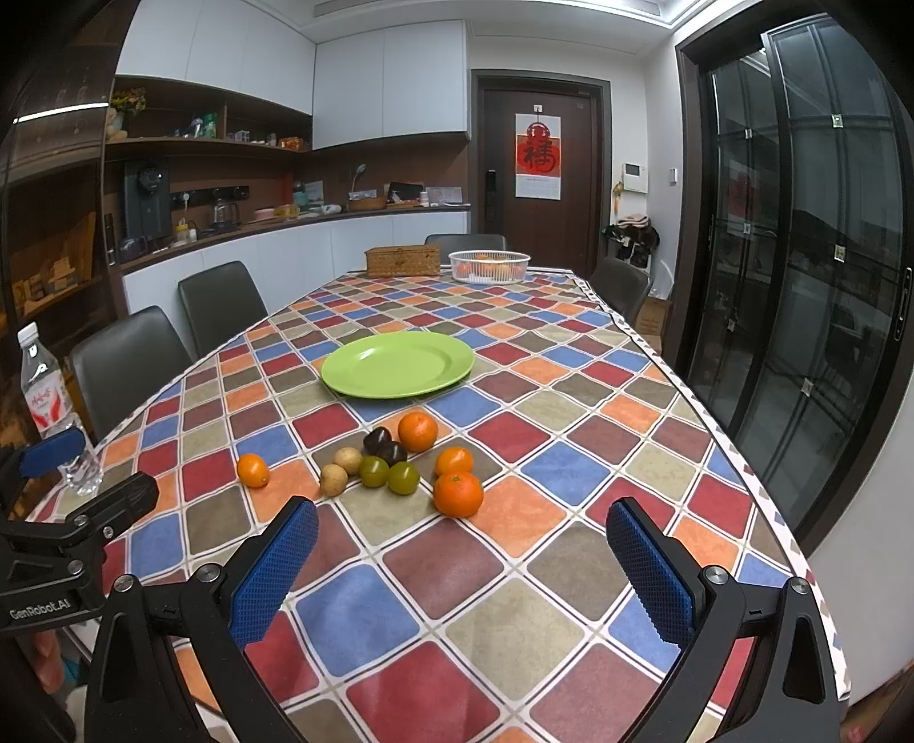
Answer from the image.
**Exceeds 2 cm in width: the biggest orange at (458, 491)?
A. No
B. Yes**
B.

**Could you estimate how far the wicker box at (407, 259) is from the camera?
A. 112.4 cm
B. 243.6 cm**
A.

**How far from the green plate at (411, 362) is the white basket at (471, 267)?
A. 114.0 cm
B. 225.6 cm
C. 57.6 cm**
C.

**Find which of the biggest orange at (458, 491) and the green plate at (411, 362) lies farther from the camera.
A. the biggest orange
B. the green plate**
B.

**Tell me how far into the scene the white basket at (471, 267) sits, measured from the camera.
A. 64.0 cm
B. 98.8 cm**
B.

